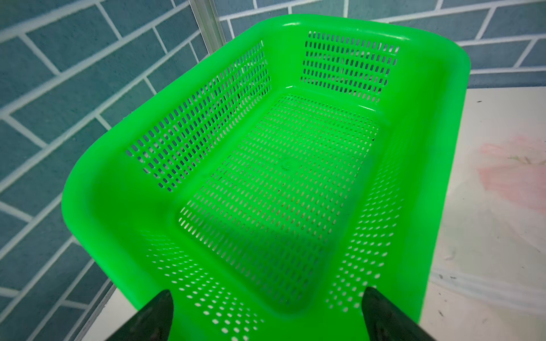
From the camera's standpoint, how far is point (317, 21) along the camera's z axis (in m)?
0.259

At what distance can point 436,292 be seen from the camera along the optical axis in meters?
0.163

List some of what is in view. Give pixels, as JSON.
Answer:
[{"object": "green mesh basket", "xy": [443, 148]}]

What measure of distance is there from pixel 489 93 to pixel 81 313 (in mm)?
647

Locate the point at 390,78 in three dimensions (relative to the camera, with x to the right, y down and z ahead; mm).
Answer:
(163, -132, 249)

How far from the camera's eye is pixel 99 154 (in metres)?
0.165

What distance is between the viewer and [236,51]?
0.828 ft

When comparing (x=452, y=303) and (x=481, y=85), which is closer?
(x=452, y=303)

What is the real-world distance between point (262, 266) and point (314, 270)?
53 millimetres

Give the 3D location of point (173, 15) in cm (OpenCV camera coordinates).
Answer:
(-15.9, -27.4, 32.8)

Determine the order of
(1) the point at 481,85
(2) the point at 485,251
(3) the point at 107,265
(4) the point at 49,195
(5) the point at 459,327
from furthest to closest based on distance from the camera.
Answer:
(1) the point at 481,85 > (4) the point at 49,195 > (2) the point at 485,251 > (5) the point at 459,327 > (3) the point at 107,265

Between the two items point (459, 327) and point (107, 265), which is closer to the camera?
point (107, 265)

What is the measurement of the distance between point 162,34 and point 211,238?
324 mm

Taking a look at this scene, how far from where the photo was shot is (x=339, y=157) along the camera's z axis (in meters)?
0.256

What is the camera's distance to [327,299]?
164 millimetres

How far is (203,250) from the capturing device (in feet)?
0.694

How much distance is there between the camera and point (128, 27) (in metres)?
0.269

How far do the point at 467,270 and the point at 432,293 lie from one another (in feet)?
0.127
